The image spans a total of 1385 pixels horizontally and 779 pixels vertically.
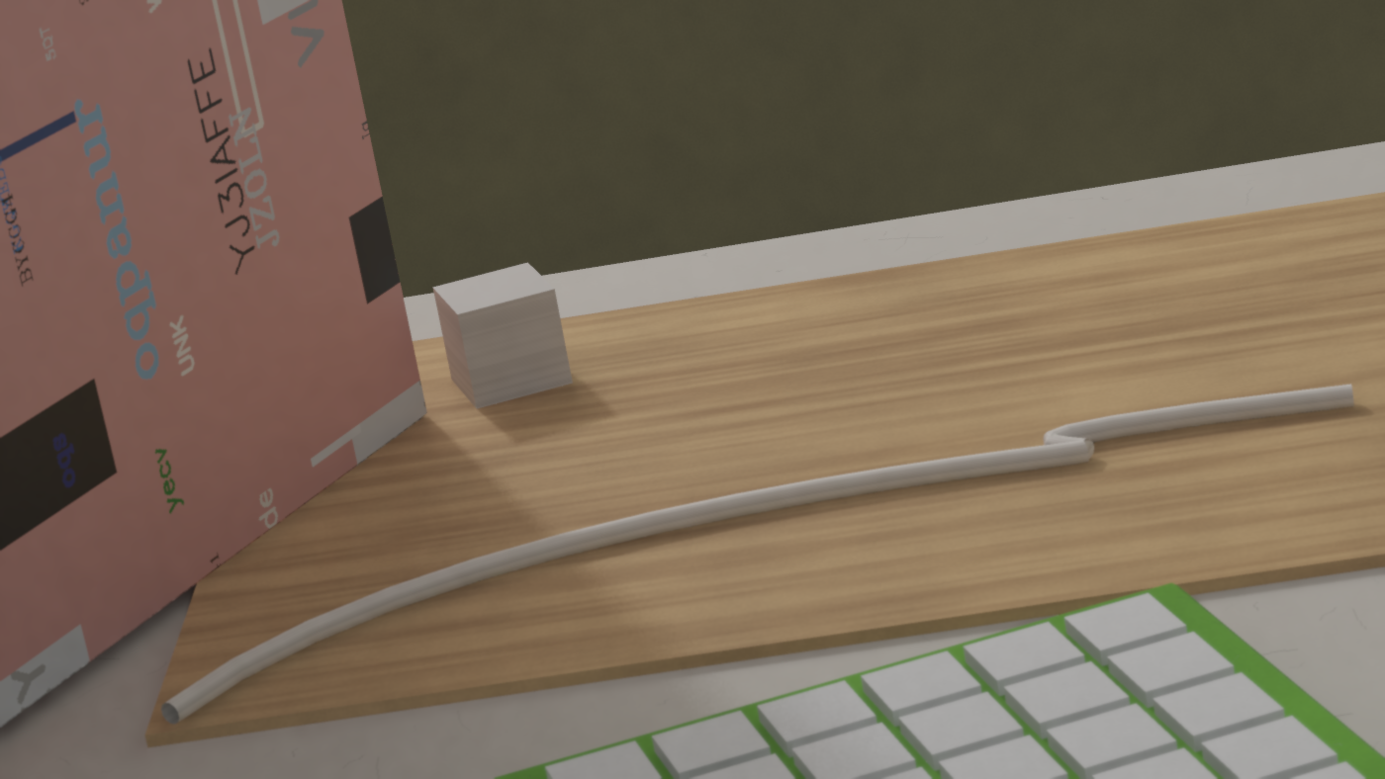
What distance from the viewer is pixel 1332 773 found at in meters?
0.56

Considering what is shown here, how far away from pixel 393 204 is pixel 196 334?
52.1 cm

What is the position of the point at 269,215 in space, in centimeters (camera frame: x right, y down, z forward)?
(-8.9, -3.7, 76.0)

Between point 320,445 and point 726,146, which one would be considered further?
point 726,146

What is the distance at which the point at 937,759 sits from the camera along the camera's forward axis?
586 millimetres

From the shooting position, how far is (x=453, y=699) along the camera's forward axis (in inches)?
26.57

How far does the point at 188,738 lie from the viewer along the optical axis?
678 mm

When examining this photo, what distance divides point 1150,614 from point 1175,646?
0.01 metres

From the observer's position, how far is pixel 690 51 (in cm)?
123.8

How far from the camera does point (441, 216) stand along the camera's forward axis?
1.26m

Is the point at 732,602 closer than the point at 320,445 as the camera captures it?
Yes

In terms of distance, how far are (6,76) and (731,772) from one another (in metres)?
0.21

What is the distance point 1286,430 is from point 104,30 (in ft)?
0.82

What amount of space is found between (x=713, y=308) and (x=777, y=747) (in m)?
0.26

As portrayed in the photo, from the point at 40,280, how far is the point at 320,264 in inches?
3.62

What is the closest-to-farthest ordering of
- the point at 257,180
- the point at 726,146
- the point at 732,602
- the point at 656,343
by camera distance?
the point at 732,602
the point at 257,180
the point at 656,343
the point at 726,146

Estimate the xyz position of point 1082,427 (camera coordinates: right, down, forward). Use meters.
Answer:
(0.080, 0.008, 0.732)

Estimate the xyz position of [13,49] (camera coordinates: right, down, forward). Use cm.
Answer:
(-13.0, -6.5, 68.7)

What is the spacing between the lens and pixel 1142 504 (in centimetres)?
70.1

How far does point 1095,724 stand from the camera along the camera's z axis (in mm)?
586

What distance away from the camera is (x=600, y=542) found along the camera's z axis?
0.72 metres

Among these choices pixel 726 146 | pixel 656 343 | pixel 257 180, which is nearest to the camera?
pixel 257 180

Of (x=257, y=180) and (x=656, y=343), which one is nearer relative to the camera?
(x=257, y=180)
